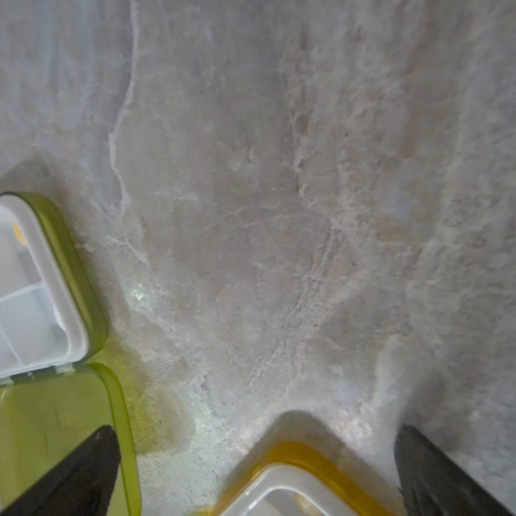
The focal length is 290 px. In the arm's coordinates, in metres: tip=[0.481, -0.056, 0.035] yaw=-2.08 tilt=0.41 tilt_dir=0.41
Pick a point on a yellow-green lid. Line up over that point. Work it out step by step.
Yellow-green lid: at (52, 425)
Going straight down, the gripper lands at: (270, 399)
Error right in the picture ~ -0.117 m
Error up in the picture ~ -0.038 m
Picture right, in the arm's axes = (cos(yaw), sin(yaw)) = (cos(-2.08), sin(-2.08)) = (-0.487, -0.873)
Picture up, in the arm's axes = (-sin(yaw), cos(yaw)) = (0.873, -0.487)
Move = error right * picture right + error up * picture up = -0.117 * (-0.487, -0.873) + (-0.038) * (0.873, -0.487) = (0.024, 0.121) m
Goal = tip + move = (0.481, -0.056) + (0.024, 0.121) = (0.505, 0.065) m
Distance to move = sqrt(0.024**2 + 0.121**2) = 0.123 m
Already lined up (within 0.02 m)? 0.123 >= 0.02, so no
